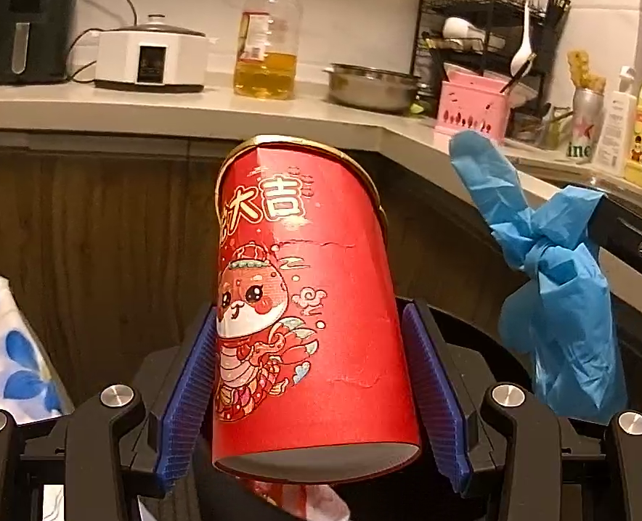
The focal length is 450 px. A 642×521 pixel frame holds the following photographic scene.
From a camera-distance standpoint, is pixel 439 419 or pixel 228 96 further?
pixel 228 96

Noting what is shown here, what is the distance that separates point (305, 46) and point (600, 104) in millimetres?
842

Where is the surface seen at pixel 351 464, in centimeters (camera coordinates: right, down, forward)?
(0.7, 4.9, 9.8)

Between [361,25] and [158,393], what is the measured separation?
4.495 ft

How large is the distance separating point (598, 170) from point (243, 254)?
977 millimetres

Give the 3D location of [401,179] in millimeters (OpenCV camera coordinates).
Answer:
(140, -138, 745)

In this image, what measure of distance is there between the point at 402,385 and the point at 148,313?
81.0cm

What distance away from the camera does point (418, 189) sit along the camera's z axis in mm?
695

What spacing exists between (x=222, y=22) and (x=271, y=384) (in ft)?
4.107

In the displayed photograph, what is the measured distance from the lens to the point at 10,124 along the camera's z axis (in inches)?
23.04

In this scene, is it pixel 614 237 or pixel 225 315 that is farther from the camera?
pixel 614 237

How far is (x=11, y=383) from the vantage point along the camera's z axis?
0.908 feet

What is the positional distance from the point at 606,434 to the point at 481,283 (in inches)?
19.71

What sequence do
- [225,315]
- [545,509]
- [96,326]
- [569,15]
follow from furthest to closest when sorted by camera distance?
[569,15], [96,326], [225,315], [545,509]

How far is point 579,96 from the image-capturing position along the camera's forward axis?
86.1 cm

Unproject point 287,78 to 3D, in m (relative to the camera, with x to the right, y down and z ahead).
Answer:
(-0.083, -0.447, 1.028)

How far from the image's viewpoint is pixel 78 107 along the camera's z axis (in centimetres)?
61.4

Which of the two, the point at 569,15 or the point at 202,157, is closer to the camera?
the point at 202,157

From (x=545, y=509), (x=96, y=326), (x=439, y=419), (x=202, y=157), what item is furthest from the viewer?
(x=96, y=326)

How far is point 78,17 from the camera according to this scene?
960 millimetres

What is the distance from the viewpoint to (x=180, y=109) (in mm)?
667

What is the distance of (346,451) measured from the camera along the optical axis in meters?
0.089

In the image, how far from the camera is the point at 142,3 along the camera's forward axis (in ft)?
3.303
